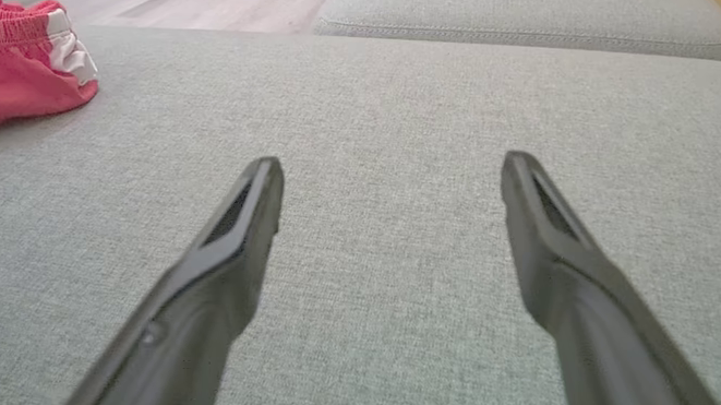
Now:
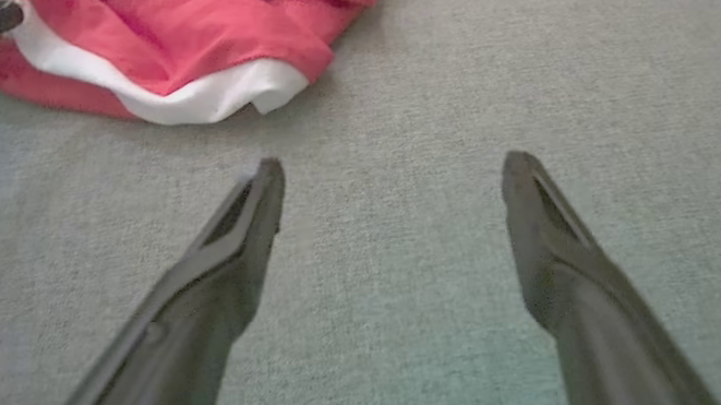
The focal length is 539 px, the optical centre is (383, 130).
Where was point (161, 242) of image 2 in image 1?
out of view
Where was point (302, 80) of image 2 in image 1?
hidden
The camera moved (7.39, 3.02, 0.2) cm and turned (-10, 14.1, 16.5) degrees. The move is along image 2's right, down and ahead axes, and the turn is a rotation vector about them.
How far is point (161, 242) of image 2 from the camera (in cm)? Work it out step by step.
Match in image 1: out of view, so can't triangulate
Estimated depth ≈ 18.5 cm
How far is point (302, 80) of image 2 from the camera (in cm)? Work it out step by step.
Match in image 1: hidden, so can't triangulate
Estimated depth ≈ 21.0 cm
